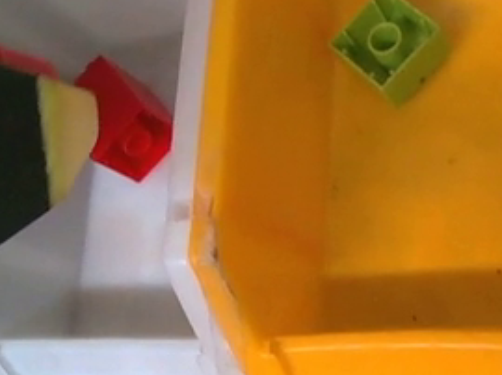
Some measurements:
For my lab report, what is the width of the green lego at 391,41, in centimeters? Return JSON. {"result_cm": 3.6}
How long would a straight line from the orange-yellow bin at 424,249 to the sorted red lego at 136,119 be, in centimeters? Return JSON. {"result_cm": 13.3}
